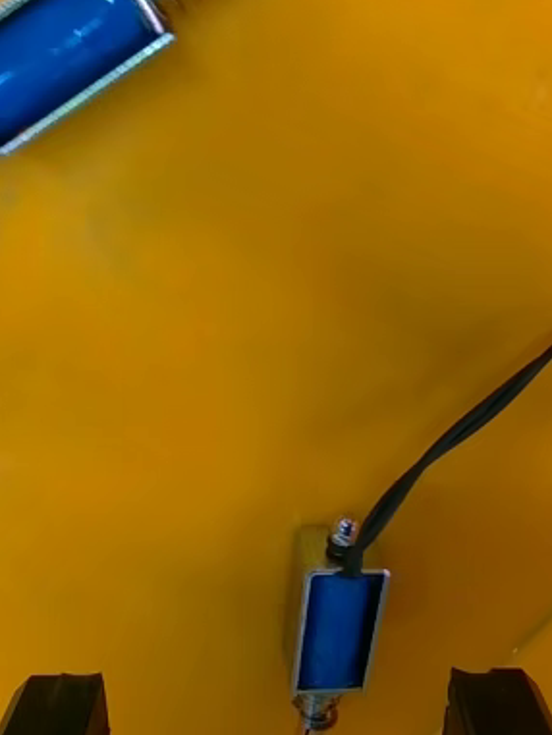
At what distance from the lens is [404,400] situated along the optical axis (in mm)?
140

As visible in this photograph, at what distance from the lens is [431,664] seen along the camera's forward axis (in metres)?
0.168

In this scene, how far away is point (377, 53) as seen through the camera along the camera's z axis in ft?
0.376

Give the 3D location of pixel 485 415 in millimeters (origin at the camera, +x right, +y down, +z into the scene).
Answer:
(39, 9, 143)

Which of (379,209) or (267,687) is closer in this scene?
(379,209)

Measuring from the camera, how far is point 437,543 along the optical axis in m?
0.155

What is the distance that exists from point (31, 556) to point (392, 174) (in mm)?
97

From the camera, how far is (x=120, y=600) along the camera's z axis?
153 mm

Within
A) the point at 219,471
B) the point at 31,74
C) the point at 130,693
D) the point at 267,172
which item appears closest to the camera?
the point at 31,74

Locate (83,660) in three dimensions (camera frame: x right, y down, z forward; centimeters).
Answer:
(-3.9, 6.0, 15.8)

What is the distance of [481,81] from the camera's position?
4.64 inches

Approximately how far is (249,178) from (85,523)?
2.82 inches

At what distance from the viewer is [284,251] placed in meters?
0.126

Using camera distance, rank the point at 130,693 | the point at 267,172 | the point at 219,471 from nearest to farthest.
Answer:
the point at 267,172, the point at 219,471, the point at 130,693

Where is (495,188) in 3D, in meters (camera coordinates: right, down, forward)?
(0.037, -0.030, 0.125)

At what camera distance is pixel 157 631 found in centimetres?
15.7

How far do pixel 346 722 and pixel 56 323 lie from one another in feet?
0.366

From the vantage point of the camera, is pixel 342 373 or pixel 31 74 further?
pixel 342 373

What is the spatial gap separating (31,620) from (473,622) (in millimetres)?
92

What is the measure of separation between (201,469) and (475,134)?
76 mm

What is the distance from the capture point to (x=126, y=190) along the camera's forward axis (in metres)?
0.120

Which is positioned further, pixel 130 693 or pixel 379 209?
pixel 130 693
